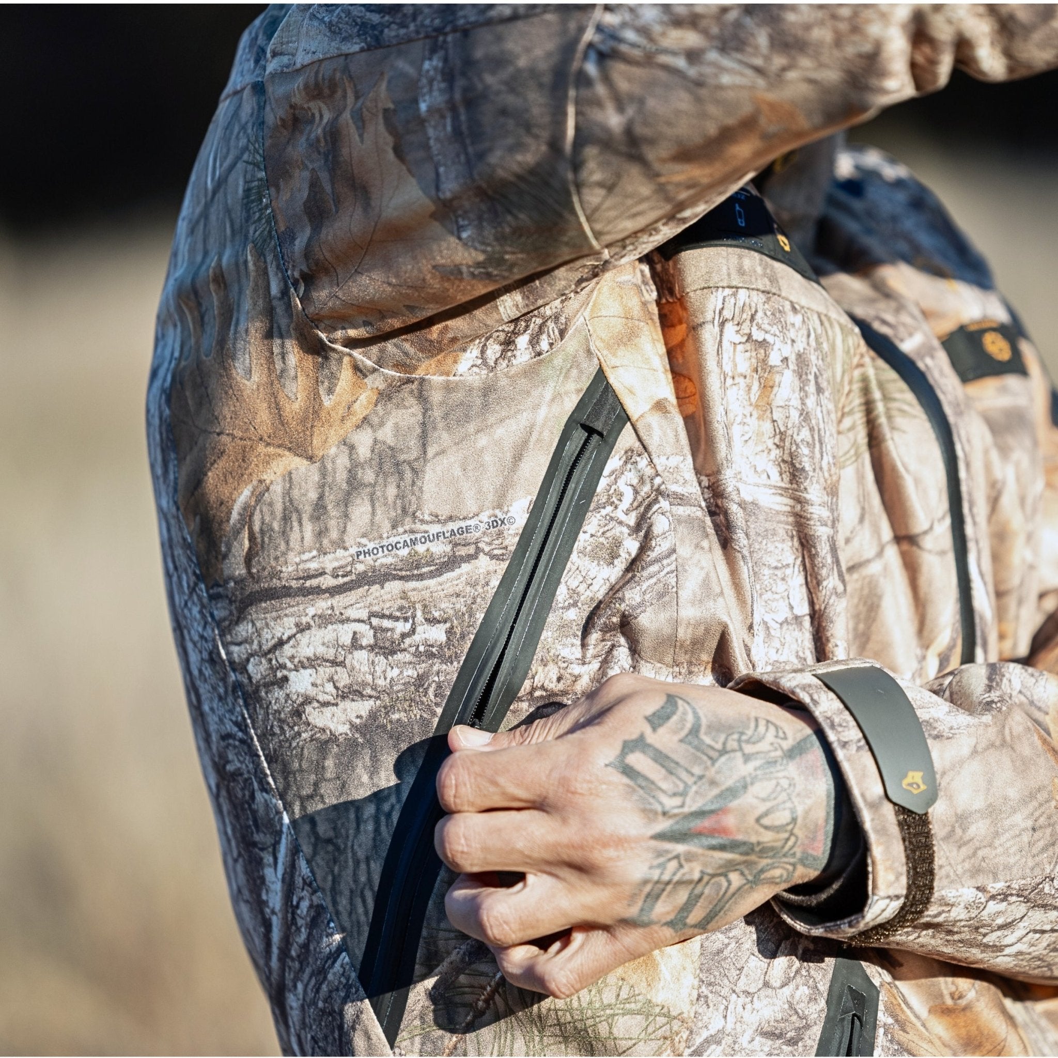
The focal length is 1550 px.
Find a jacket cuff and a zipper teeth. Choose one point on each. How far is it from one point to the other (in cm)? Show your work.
Jacket cuff: at (865, 806), depth ≈ 40.9 cm
Zipper teeth: at (529, 584), depth ≈ 43.8 cm
Difference in the image plane ≈ 10.6 cm
Depth difference = 43.8 - 40.9 = 2.9 cm
Straight-line distance = √(difference in the image plane² + depth difference²) = √(10.6² + 2.9²) = 11.0 cm
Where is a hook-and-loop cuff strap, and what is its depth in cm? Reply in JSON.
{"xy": [897, 778], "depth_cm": 41.3}
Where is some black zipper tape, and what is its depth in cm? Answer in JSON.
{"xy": [487, 692], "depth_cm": 43.7}
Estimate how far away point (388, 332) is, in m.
0.435
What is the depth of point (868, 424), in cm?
54.1
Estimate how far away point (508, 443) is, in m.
0.440
